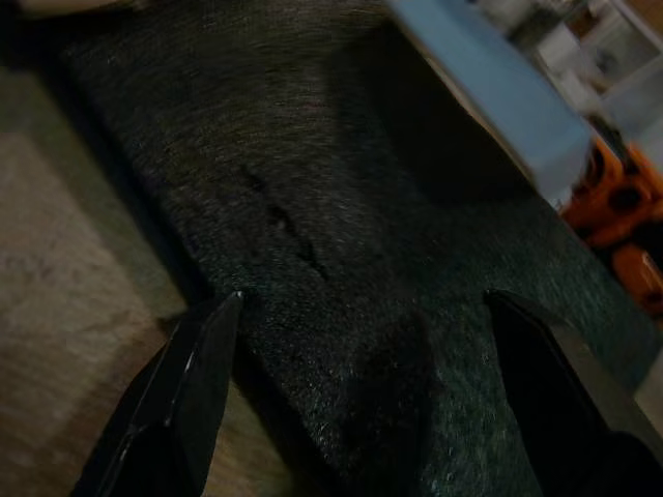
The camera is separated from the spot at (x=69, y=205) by 117 millimeters.
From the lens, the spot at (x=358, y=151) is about 144 millimeters away.
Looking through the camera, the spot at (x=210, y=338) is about 85 millimeters away.
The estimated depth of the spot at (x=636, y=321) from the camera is 156 millimeters.
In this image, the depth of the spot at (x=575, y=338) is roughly 81 millimeters.
